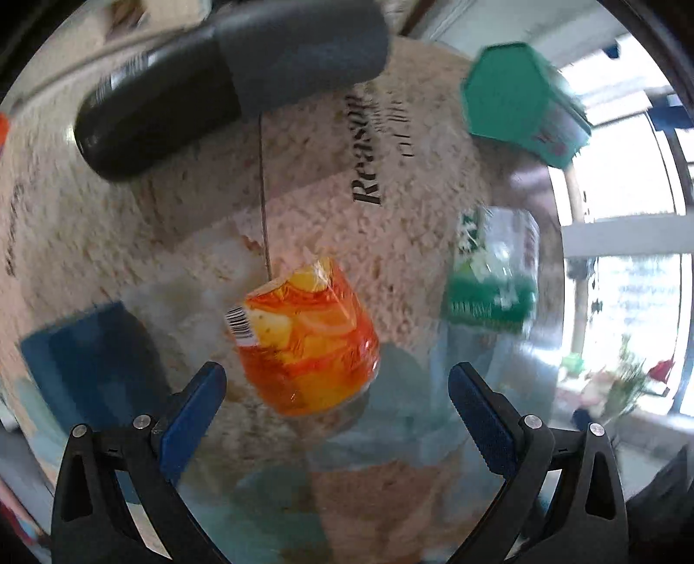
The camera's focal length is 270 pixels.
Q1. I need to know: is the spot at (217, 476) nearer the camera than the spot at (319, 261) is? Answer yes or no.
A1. No

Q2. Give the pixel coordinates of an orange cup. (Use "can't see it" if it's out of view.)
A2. (308, 339)

